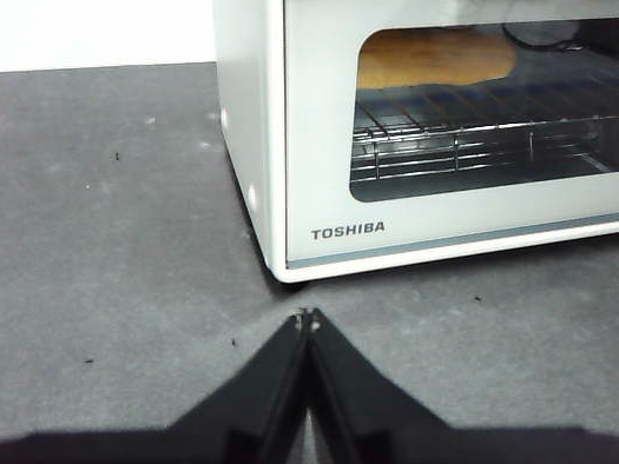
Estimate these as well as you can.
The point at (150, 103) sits 0.568 m from the camera.
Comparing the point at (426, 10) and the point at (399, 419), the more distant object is the point at (426, 10).
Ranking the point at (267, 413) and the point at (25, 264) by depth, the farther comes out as the point at (25, 264).
